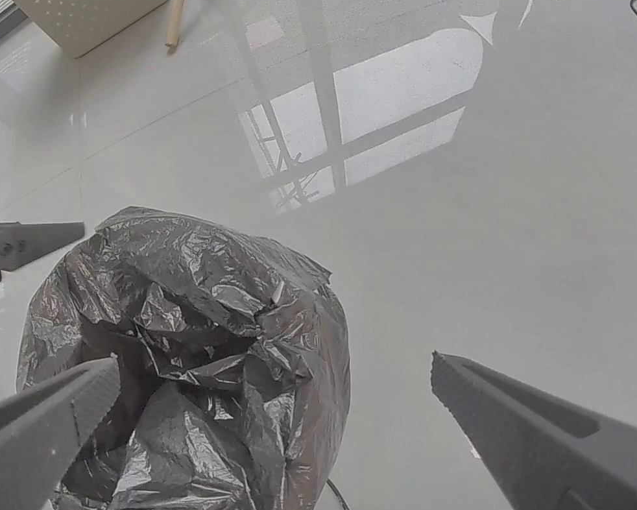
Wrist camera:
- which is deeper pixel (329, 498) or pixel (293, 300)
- pixel (329, 498)
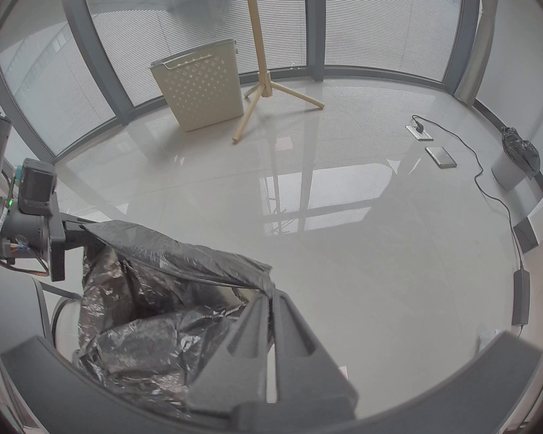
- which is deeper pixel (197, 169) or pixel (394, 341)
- pixel (197, 169)
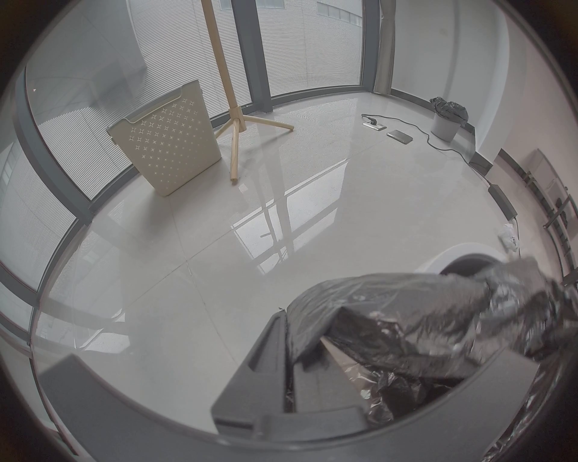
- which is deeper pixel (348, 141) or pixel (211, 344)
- pixel (348, 141)
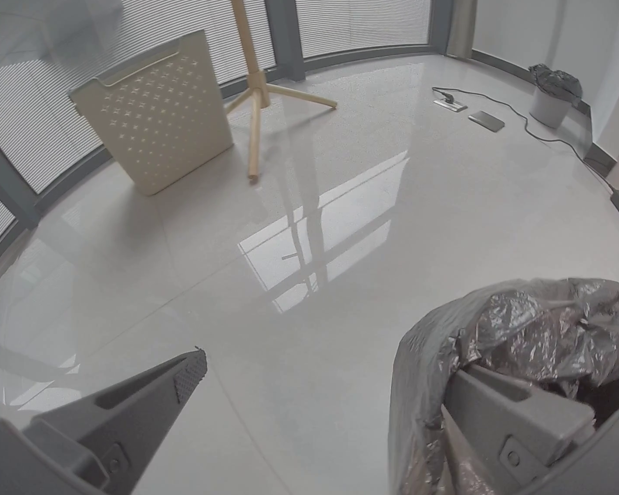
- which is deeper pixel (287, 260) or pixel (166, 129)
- pixel (166, 129)
